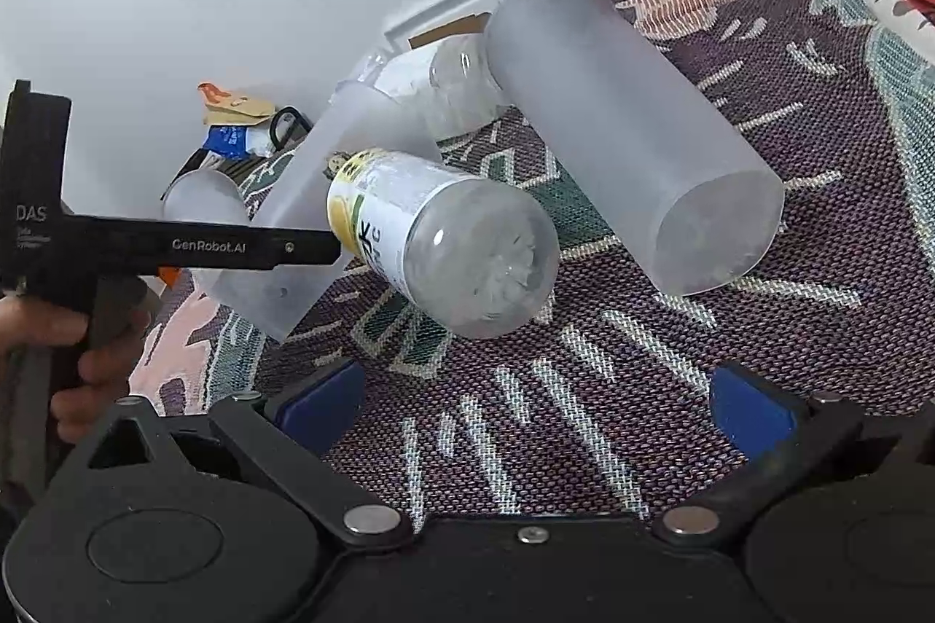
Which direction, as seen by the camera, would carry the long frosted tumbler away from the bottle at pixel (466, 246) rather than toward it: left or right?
right

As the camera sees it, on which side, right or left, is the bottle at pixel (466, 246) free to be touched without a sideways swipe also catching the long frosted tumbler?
left

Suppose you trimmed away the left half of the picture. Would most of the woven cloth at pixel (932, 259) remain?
yes

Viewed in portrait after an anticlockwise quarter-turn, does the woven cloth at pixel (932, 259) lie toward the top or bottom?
top

